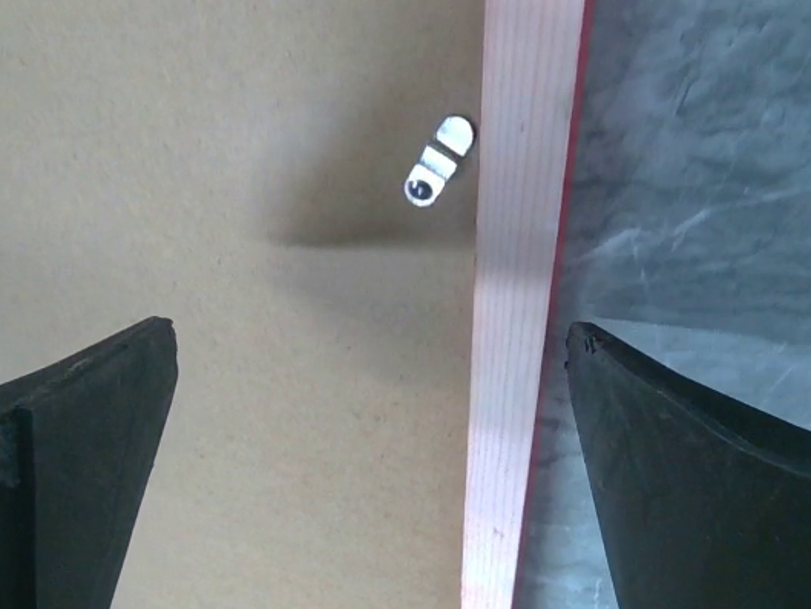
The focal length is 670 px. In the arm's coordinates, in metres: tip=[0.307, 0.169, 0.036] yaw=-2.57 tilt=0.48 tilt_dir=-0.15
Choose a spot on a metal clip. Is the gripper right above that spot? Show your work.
Metal clip: at (446, 151)
Going straight down, the gripper lands at: (407, 277)
Gap right in the picture ≈ 0.010 m
Gap up in the picture ≈ 0.038 m
Picture right, in the arm's axes = (cos(yaw), sin(yaw)) = (cos(-2.57), sin(-2.57)) = (-0.841, -0.541)
Picture up, in the arm's axes = (-sin(yaw), cos(yaw)) = (0.541, -0.841)
Move = gap right * picture right + gap up * picture up = 0.010 * (-0.841, -0.541) + 0.038 * (0.541, -0.841) = (0.012, -0.037) m
Target = tip + move = (0.307, 0.169) + (0.012, -0.037) = (0.319, 0.132) m
Distance to move = sqrt(0.012^2 + (-0.037)^2) = 0.039 m
Lined up (within 0.02 m)? 0.039 >= 0.02, so no
